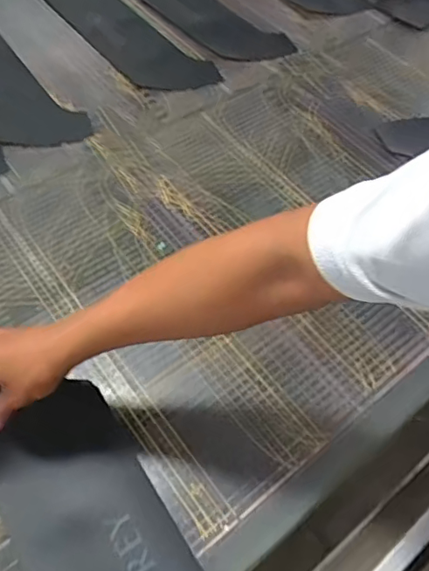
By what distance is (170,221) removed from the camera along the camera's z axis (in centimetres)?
75.5

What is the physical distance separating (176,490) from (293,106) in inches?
24.80

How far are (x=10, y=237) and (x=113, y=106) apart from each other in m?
0.28

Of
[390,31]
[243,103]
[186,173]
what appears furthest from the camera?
[390,31]

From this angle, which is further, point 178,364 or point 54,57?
point 54,57

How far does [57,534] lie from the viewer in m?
0.54

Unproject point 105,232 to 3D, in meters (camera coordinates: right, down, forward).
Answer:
(-0.147, -0.072, 0.740)

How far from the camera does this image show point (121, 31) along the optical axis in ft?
3.15

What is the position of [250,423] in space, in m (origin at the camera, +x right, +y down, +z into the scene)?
(0.040, 0.150, 0.613)

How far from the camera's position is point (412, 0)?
109.4 centimetres

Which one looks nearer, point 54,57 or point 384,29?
point 54,57

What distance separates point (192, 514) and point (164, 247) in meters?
0.33

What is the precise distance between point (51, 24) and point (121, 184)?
415 mm

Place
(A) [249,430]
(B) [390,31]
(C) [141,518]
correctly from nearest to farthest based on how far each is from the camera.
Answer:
(C) [141,518] < (A) [249,430] < (B) [390,31]

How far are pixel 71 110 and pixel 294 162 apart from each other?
1.201ft

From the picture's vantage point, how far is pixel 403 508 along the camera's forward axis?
0.57 metres

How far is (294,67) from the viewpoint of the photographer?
955mm

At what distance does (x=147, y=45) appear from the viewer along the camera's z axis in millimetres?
968

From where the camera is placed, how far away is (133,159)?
81.2cm

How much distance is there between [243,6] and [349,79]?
0.27m

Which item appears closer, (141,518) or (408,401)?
(141,518)

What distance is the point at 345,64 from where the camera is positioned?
986 millimetres

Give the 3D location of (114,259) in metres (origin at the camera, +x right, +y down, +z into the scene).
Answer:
(-0.130, -0.035, 0.717)
